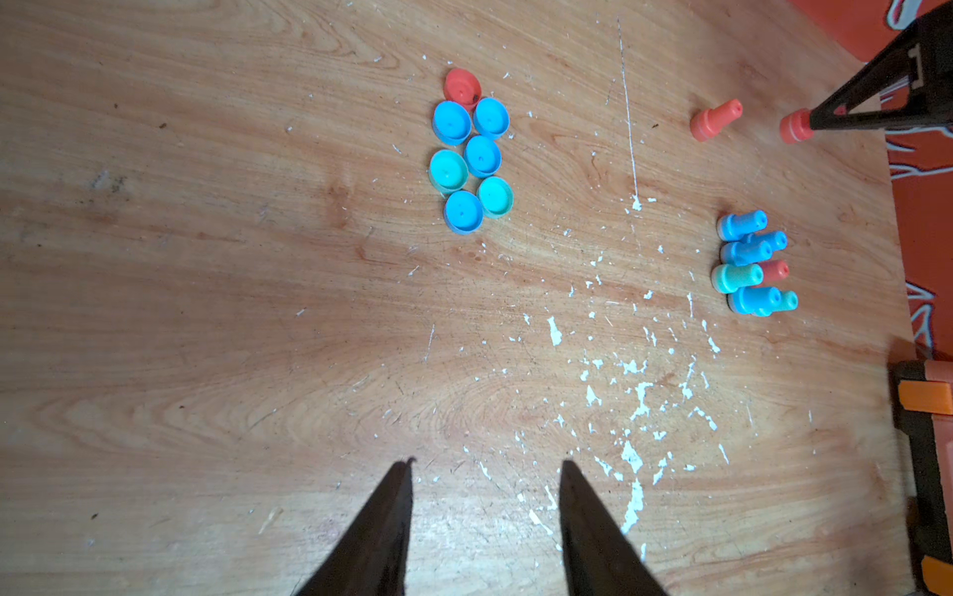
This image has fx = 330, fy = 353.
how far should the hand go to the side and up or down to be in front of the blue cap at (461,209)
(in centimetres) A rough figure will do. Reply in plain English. Just 1 cm to the left and 3 cm up.
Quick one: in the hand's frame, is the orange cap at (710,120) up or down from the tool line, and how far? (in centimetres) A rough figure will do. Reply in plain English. The TCP, moving up or down in gripper coordinates to center on the orange cap at (710,120), needs to go 8 cm up.
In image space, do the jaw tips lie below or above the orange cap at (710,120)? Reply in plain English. The jaw tips appear below the orange cap at (710,120) in the 2D image.
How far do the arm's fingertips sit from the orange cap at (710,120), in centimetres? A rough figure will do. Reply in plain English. approx 38 cm
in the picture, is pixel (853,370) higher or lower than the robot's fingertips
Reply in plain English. Pixel (853,370) is higher in the picture.
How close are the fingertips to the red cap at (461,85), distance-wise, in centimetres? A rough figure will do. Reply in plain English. The gap is 24 cm.
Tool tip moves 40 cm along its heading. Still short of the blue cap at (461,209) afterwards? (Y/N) N
